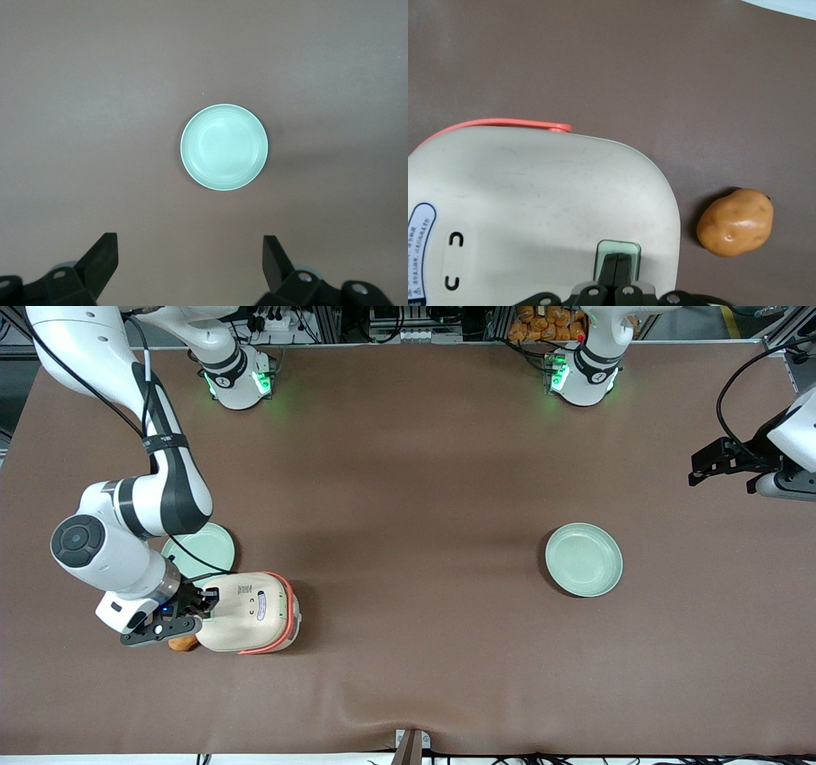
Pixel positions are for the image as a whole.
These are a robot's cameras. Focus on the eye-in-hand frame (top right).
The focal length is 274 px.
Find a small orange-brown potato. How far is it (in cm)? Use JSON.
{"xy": [735, 222], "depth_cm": 29.1}
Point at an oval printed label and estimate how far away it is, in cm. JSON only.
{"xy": [418, 256], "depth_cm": 15.4}
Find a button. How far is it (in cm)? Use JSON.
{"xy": [618, 250], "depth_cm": 15.6}
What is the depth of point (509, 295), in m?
0.15
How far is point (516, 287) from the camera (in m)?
0.15
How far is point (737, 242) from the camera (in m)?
0.29
